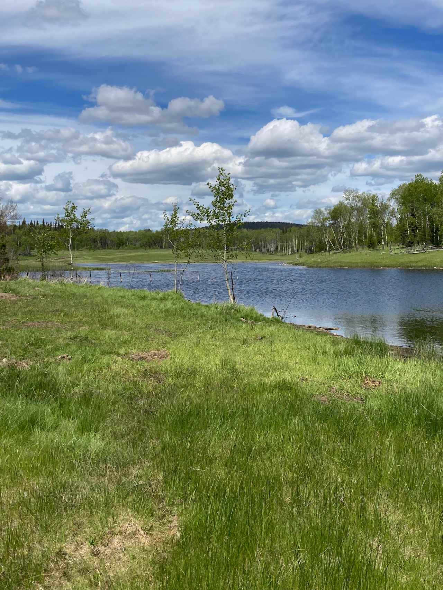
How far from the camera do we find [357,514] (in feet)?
14.0

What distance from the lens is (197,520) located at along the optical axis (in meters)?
4.09

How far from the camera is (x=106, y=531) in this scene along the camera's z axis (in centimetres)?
395

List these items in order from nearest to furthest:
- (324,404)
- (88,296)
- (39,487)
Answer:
(39,487) → (324,404) → (88,296)

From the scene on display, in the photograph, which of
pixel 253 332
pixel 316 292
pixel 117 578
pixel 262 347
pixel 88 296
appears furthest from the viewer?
pixel 316 292

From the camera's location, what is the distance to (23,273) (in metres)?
77.6

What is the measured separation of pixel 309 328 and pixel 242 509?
76.9 ft

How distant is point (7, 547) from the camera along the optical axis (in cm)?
362

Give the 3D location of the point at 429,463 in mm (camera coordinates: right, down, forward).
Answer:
(2630, 2129, 5547)

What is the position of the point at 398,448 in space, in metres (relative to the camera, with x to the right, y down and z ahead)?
(2.47, 2.14, 6.12)

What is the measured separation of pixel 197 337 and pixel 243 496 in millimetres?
13627

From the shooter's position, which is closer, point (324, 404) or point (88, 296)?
point (324, 404)

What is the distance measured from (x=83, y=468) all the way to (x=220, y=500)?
1711mm

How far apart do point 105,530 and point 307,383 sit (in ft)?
24.7

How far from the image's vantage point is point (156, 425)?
6773mm

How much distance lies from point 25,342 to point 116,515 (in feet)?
38.4

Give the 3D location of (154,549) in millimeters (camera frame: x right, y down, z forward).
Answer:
(-571, 2168, 3742)

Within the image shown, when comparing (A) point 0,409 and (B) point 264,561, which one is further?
(A) point 0,409

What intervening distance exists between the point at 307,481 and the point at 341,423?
2504 mm

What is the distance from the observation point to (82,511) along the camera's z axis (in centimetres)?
420

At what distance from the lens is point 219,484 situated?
4.76m

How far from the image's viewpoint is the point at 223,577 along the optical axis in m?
3.32

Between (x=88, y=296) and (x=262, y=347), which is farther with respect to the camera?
(x=88, y=296)
